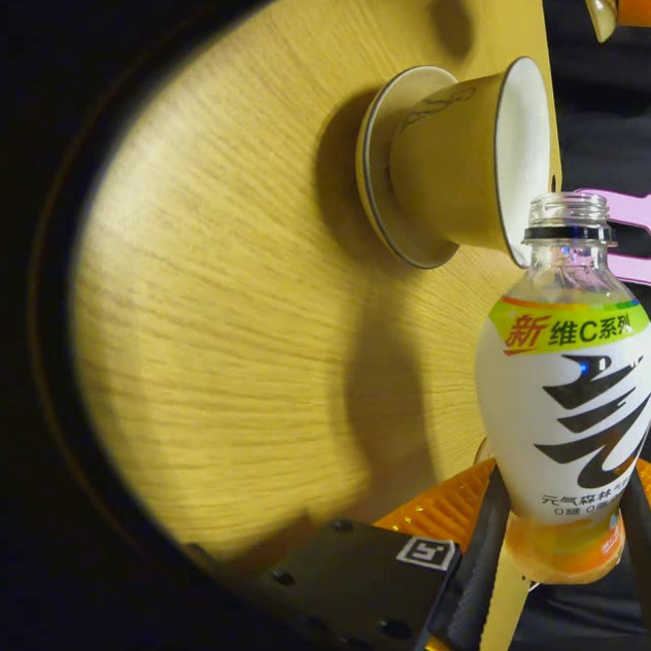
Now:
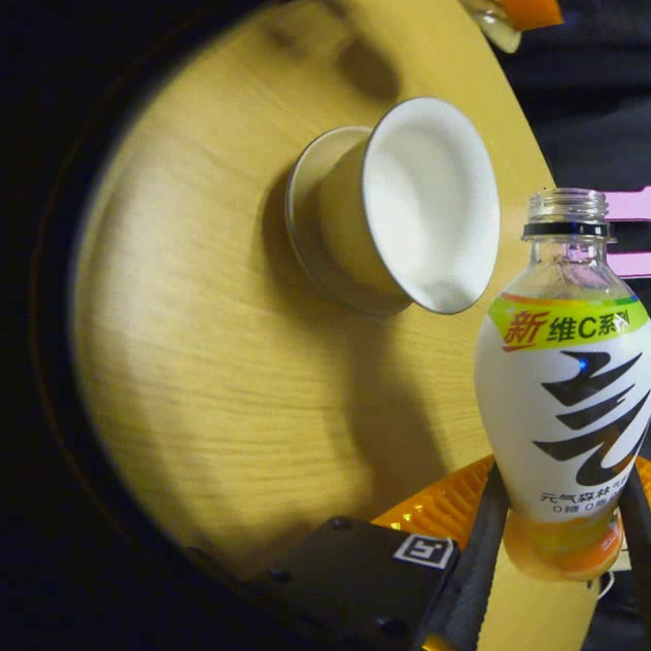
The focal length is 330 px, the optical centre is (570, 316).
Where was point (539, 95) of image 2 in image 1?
[571, 84]
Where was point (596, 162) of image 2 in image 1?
[607, 161]
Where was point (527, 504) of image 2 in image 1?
moved
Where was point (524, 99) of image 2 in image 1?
[558, 85]
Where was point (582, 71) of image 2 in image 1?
[621, 73]
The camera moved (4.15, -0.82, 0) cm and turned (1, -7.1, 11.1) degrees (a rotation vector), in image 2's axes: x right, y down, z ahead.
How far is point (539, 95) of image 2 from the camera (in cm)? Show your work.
Same point in image 1: (571, 84)
Lens distortion: too large to triangulate
Depth ≈ 71.4 cm
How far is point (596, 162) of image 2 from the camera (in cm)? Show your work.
Same point in image 1: (607, 161)
Lens distortion: too large to triangulate
Depth ≈ 77.8 cm
